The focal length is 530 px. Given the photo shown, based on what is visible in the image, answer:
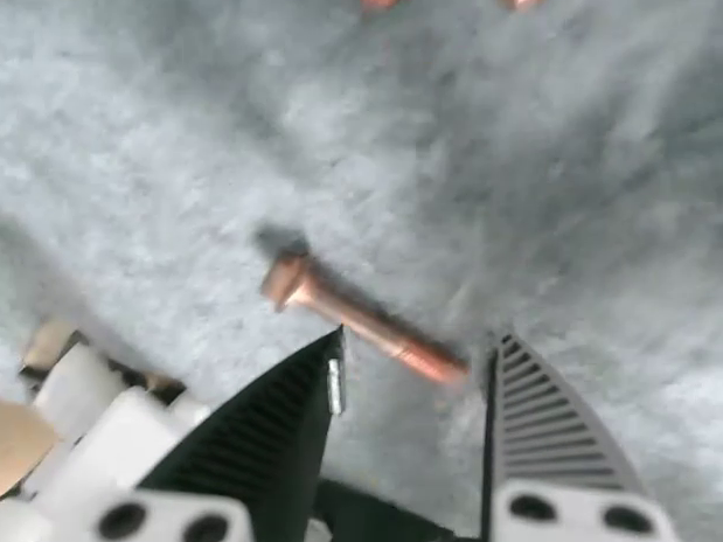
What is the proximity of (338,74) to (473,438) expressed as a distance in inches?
5.03

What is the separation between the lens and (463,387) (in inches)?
6.66

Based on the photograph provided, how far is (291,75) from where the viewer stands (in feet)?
0.41

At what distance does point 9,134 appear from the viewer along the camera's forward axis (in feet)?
0.52

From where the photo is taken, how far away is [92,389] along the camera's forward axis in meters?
0.21

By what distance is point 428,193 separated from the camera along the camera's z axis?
0.434 ft

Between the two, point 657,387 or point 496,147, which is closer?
point 496,147

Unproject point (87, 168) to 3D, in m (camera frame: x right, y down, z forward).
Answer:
(-0.082, -0.031, 0.158)

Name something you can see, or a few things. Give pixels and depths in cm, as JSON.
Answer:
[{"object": "copper bolt", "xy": [360, 322], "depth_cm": 16.1}]

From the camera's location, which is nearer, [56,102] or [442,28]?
[442,28]

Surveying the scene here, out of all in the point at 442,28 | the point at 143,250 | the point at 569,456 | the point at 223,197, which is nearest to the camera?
the point at 569,456

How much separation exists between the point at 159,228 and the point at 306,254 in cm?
4.9

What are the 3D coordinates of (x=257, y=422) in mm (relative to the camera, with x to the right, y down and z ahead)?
(-19, 28, 99)

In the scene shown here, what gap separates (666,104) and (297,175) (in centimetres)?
8.6

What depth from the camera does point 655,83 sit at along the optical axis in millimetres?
105

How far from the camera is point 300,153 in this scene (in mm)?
136

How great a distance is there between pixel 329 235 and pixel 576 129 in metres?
0.07

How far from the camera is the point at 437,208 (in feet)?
0.44
